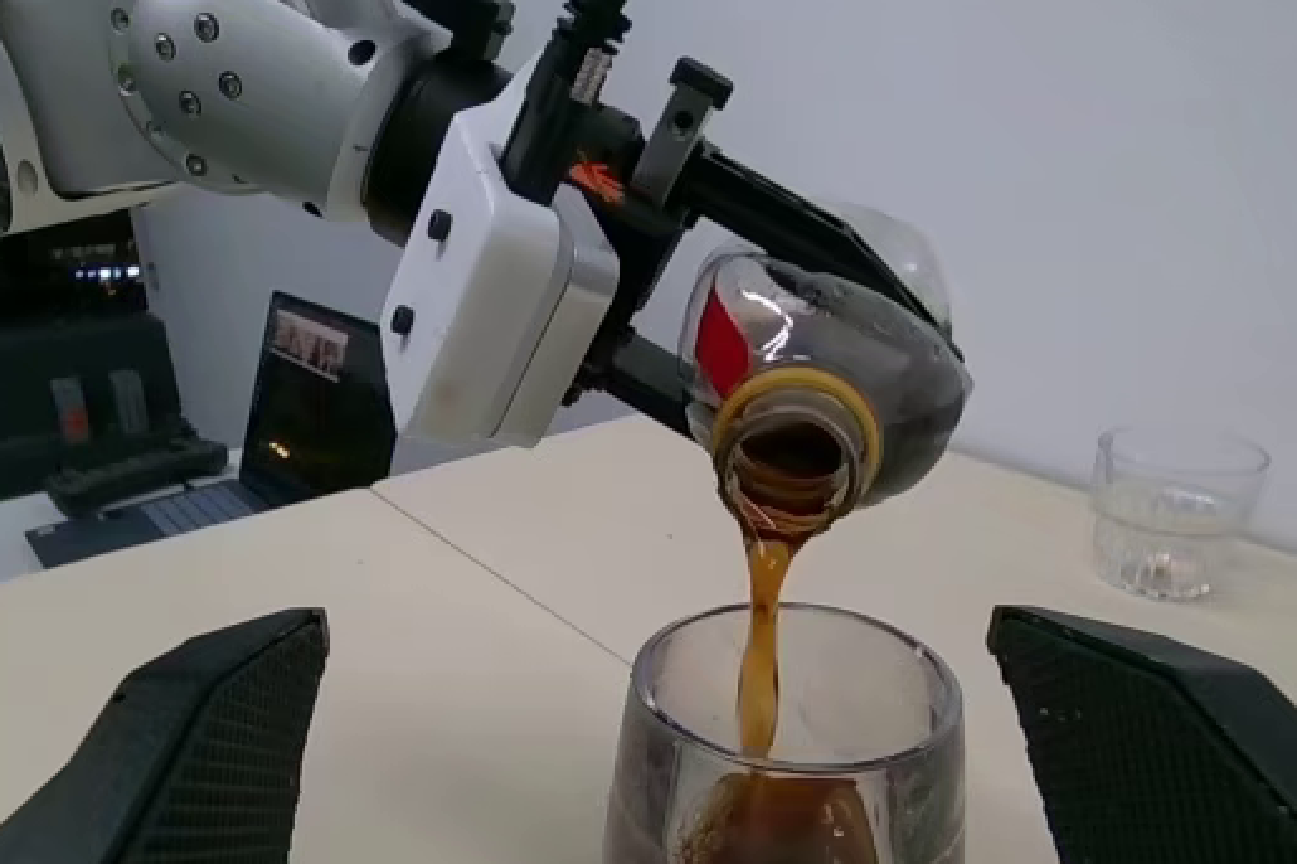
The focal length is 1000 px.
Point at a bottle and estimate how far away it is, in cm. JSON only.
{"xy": [827, 391], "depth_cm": 16.5}
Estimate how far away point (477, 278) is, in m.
0.163
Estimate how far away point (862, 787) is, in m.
0.170
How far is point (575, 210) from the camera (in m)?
0.173
